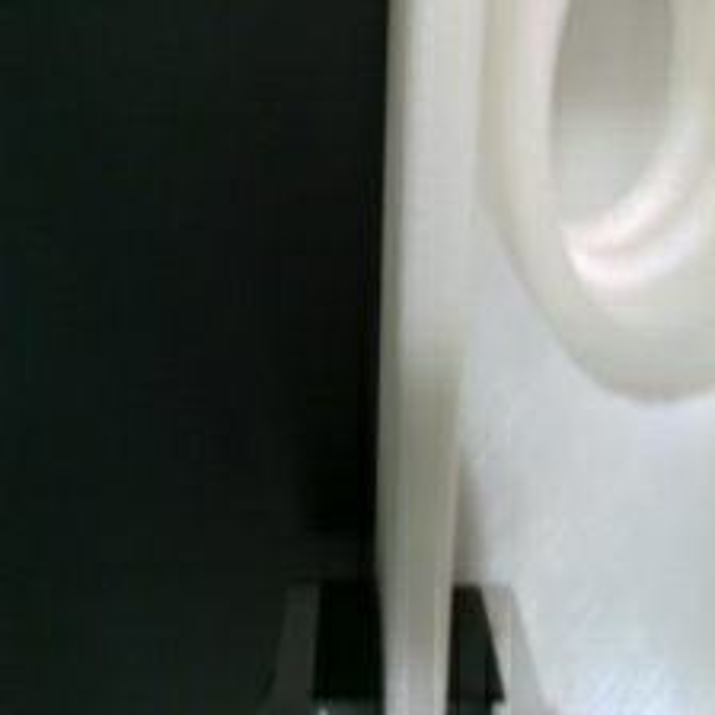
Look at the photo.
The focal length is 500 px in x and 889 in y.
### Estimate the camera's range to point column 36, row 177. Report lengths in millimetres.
roughly 79 millimetres

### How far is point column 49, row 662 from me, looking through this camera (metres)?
roughly 0.096 metres

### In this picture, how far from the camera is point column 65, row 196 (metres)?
roughly 0.080 metres

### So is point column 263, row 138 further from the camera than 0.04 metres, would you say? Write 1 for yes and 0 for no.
1

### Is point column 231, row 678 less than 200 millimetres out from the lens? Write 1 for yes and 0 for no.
1

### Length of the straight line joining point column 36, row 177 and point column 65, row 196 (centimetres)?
roughly 0.4 centimetres

